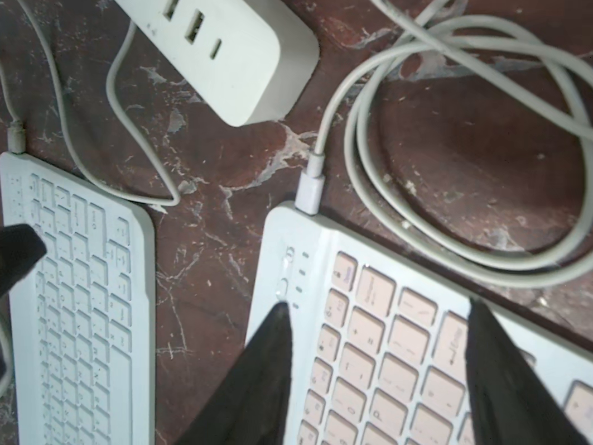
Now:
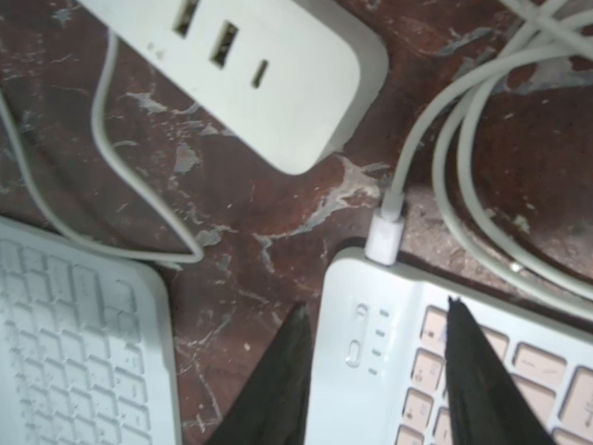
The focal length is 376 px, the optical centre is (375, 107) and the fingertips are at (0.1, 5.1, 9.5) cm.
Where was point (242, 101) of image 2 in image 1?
[203, 70]
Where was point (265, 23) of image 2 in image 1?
[220, 11]
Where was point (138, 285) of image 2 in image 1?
[133, 224]
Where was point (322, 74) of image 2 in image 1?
[254, 51]
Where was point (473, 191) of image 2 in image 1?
[370, 158]
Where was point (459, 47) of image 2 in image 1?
[368, 43]
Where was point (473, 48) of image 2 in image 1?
[378, 44]
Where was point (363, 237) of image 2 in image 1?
[295, 191]
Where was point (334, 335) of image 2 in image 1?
[269, 272]
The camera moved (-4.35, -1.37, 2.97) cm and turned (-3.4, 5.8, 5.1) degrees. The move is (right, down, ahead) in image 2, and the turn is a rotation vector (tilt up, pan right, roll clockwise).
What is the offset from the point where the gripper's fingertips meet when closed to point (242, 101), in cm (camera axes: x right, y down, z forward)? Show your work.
In image 1: (203, 70)
Lens distortion: small
With the camera's turn undone = (203, 70) rotated by (3.4, -5.8, -5.1) degrees = (149, 63)
Disparity in x = 149 - 242 = -93 px
Pixels from centre = 149 - 375 = -226 px
Depth = (focal length · move right - pixels from centre · move ahead) / disparity = (376 · (-4.35) - (-226) · 2.97) / (-93) = (-1635.6 - (-671.22)) / (-93) = -964.38 / (-93) = 10.4 cm
Right of the camera = (x - centre x) · depth / focal length = (242 - 375) · 10.4 / 376 = -3.7 cm
Down from the camera = (y - centre y) · depth / focal length = (101 - 107) · 10.4 / 376 = -0.2 cm
Offset = (right, down, depth) - fingertips = (-3.7, -0.2, 10.4) - (0.1, 5.1, 9.5) = (-3.8, -5.3, 0.9) cm
Between the fingers? no
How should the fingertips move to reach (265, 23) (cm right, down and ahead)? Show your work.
In image 1: (220, 11)
Lens distortion: small
With the camera's turn undone = (220, 11) rotated by (3.4, -5.8, -5.1) degrees = (161, -2)
Disparity in x = 161 - 265 = -104 px
Pixels from centre = 161 - 375 = -214 px
Depth = (focal length · move right - pixels from centre · move ahead) / disparity = (376 · (-4.35) - (-214) · 2.97) / (-104) = (-1635.6 - (-635.58)) / (-104) = -1000.02 / (-104) = 9.6 cm
Right of the camera = (x - centre x) · depth / focal length = (265 - 375) · 9.6 / 376 = -2.8 cm
Down from the camera = (y - centre y) · depth / focal length = (23 - 107) · 9.6 / 376 = -2.1 cm
Offset = (right, down, depth) - fingertips = (-2.8, -2.1, 9.6) - (0.1, 5.1, 9.5) = (-2.9, -7.2, 0.1) cm
Between the fingers? no
